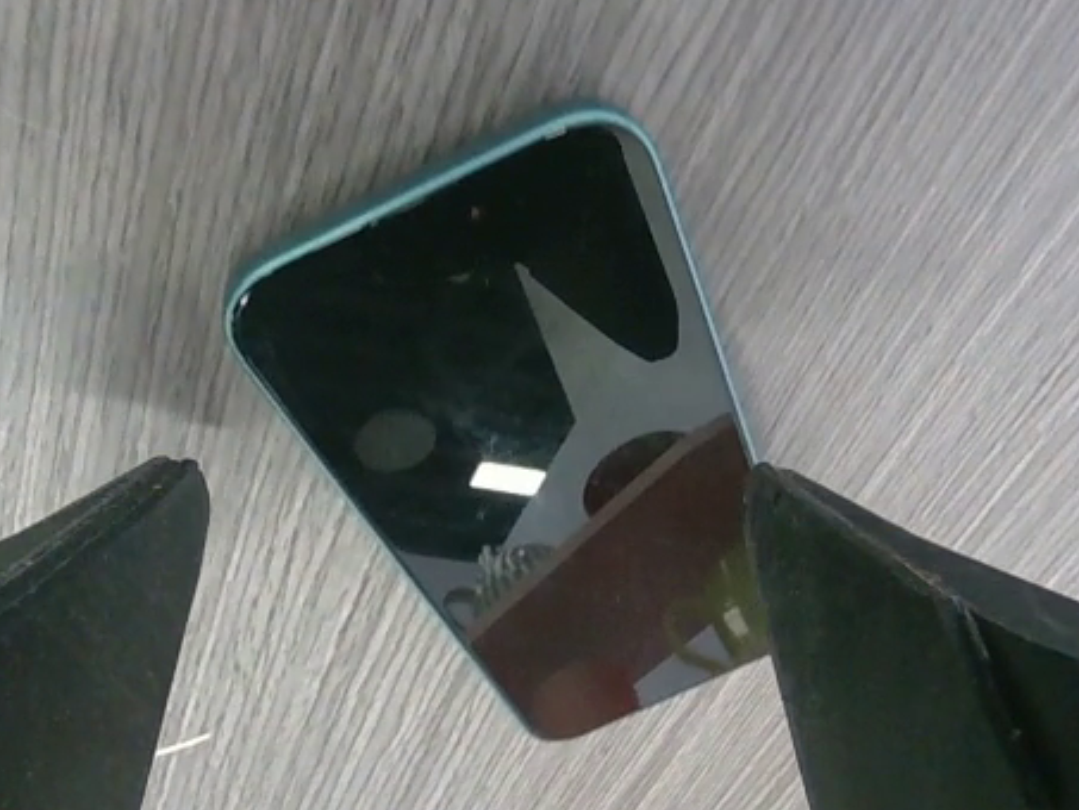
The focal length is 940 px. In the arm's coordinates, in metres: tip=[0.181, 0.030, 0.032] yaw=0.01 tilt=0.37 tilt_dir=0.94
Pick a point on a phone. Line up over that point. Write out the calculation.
Phone: at (487, 344)
Where the gripper would land: (450, 428)
Error right in the picture ≈ 0.006 m
Error up in the picture ≈ 0.016 m
Picture right, in the arm's axes = (cos(yaw), sin(yaw)) = (cos(0.01), sin(0.01)) = (1.000, 0.010)
Picture up, in the arm's axes = (-sin(yaw), cos(yaw)) = (-0.010, 1.000)
Move = error right * picture right + error up * picture up = 0.006 * (1.000, 0.010) + 0.016 * (-0.010, 1.000) = (0.006, 0.016) m
Target = tip + move = (0.181, 0.030) + (0.006, 0.016) = (0.187, 0.046) m
Length of the move = sqrt(0.006^2 + 0.016^2) = 0.017 m
Lined up before moving (within 0.02 m)? 0.017 < 0.02, so yes
